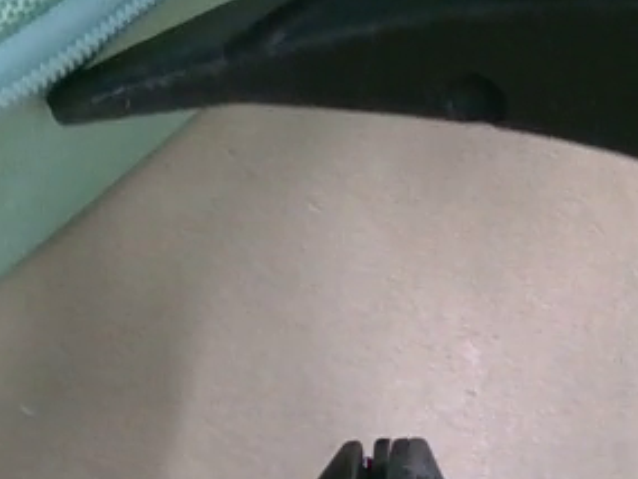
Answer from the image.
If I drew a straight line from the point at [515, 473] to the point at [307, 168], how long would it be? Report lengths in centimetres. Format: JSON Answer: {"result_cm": 9.2}
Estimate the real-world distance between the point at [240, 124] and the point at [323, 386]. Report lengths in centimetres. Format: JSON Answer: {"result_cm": 6.8}
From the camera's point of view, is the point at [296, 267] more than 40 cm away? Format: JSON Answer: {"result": false}
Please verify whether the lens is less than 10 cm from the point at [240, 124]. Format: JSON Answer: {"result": false}
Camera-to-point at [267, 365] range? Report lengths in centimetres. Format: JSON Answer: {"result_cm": 22.7}
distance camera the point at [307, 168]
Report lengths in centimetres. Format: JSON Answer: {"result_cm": 24.6}
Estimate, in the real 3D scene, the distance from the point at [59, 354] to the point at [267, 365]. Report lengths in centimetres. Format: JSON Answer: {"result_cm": 4.6}
